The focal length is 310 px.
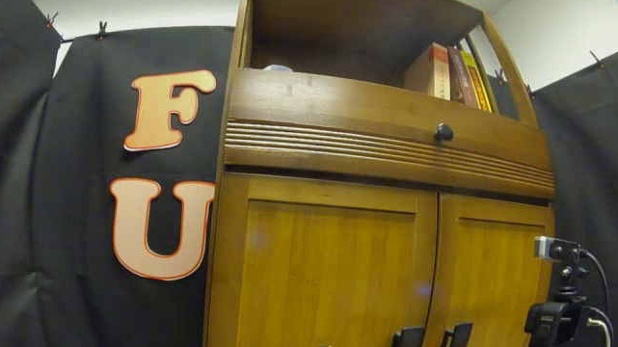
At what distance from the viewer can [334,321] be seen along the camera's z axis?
0.325 meters

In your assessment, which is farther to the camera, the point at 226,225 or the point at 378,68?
the point at 378,68

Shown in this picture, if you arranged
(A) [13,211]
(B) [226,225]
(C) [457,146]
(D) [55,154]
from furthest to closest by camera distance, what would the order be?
(D) [55,154]
(A) [13,211]
(C) [457,146]
(B) [226,225]

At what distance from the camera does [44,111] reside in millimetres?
715

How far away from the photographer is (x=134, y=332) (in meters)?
0.725

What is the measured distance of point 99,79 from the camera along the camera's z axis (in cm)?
88.4

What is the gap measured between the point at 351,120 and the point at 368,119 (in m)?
0.025

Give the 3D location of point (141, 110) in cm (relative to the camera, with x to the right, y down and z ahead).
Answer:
(-52.1, -24.9, 86.8)

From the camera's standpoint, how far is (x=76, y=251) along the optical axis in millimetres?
720

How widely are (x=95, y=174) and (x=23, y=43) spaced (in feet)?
2.009

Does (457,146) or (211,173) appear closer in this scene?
(457,146)

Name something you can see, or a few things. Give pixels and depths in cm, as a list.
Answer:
- cabinet [320, 325]: 32.0 cm

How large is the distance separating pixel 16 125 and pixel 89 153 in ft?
0.905

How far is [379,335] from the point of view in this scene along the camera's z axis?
331 mm

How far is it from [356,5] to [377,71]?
0.254 meters

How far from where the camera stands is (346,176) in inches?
14.57

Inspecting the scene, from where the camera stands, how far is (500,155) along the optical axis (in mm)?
429

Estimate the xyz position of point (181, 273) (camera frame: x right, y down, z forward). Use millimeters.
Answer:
(-359, 323, 784)
